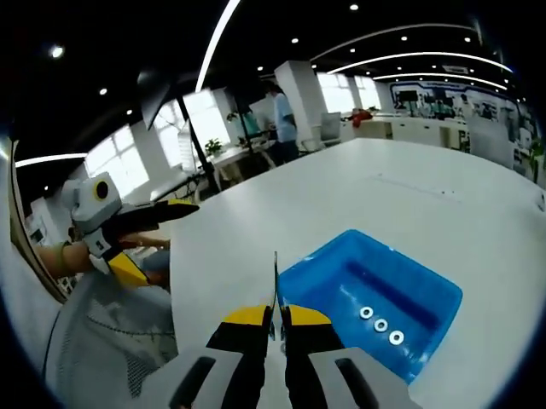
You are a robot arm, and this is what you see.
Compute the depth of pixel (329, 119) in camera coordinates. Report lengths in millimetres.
1889 millimetres.
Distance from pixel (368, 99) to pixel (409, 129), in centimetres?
419.1 centimetres.
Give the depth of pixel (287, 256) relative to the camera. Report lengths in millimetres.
289 millimetres.
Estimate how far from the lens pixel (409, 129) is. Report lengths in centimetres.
166.8 centimetres.
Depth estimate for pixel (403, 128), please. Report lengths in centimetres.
174.2 centimetres.
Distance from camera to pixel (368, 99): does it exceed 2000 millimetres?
Yes.
